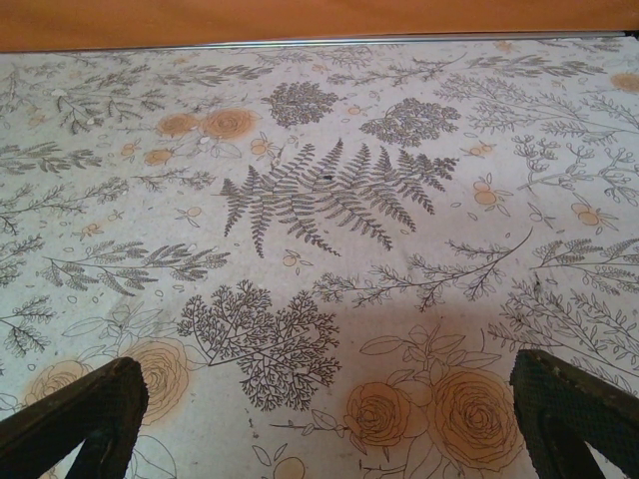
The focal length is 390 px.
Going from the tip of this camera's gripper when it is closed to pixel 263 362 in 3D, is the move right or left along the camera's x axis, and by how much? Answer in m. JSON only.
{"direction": "left", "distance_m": 0.029}

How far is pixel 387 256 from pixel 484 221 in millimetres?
63

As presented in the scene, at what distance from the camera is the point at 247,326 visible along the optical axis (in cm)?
19.2

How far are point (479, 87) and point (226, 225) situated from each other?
0.753 feet

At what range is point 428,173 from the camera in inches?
9.92

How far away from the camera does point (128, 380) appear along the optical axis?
0.09 meters

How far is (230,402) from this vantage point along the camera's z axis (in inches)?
6.70

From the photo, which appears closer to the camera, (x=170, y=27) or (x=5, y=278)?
(x=5, y=278)

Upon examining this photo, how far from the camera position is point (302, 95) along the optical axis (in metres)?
0.32

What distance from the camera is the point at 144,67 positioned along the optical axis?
14.05 inches

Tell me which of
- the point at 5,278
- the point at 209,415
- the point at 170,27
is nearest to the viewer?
the point at 209,415

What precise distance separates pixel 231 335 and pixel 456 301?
4.46 inches

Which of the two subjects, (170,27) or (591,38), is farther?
(170,27)

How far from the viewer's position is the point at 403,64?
337 millimetres

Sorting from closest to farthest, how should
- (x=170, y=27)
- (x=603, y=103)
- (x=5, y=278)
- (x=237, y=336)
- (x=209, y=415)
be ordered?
(x=209, y=415), (x=237, y=336), (x=5, y=278), (x=603, y=103), (x=170, y=27)

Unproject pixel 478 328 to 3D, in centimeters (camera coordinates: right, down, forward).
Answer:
(7.5, 4.1, 18.5)

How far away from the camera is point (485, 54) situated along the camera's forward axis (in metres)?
0.34

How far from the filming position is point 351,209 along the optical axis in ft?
0.78

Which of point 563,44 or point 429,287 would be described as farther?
point 563,44

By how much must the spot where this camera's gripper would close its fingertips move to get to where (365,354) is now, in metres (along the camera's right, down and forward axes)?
(0.019, 0.020, 0.085)

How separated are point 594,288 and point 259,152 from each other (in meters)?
0.22

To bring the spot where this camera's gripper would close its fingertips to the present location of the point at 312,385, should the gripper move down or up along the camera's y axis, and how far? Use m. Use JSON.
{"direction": "down", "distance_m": 0.031}

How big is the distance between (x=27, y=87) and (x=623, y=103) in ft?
1.62

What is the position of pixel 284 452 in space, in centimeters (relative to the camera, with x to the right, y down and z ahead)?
(-1.5, 8.5, 15.7)

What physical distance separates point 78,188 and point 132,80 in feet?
0.44

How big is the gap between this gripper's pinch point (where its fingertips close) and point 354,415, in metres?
0.08

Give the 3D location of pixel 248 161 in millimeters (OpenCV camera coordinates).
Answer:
(-50, -57, 268)
